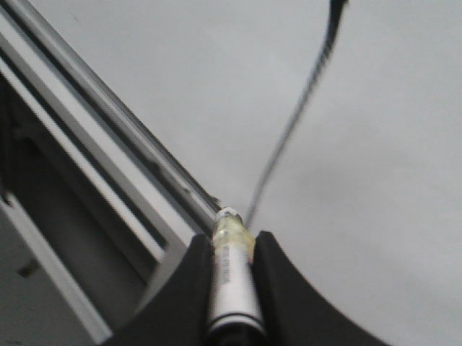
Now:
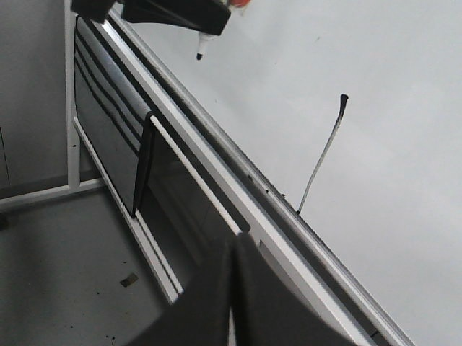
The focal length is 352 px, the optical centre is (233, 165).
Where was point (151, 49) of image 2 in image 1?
out of view
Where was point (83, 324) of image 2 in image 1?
out of view
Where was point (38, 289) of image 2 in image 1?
out of view
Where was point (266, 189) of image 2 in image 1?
[185, 188]
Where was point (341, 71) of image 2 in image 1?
out of view
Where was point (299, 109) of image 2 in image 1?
[242, 53]
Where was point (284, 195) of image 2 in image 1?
[216, 200]
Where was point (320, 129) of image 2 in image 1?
[282, 92]
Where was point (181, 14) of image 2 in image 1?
out of view
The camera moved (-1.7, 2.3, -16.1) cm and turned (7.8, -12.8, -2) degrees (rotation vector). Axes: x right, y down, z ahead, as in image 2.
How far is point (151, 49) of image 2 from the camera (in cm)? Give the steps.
Match in image 1: out of view, so can't triangulate
Estimated depth ≈ 56.8 cm
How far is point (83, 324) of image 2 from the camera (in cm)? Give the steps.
Match in image 1: out of view, so can't triangulate
Estimated depth ≈ 101.9 cm
